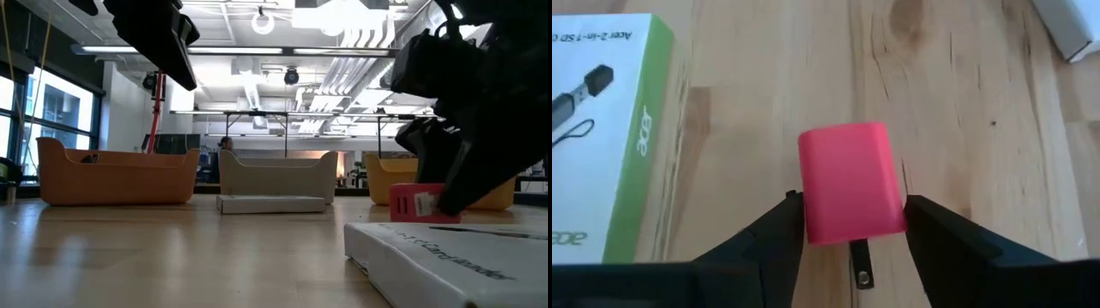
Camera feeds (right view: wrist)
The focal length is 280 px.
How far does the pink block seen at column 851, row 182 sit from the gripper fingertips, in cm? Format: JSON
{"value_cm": 1.8}

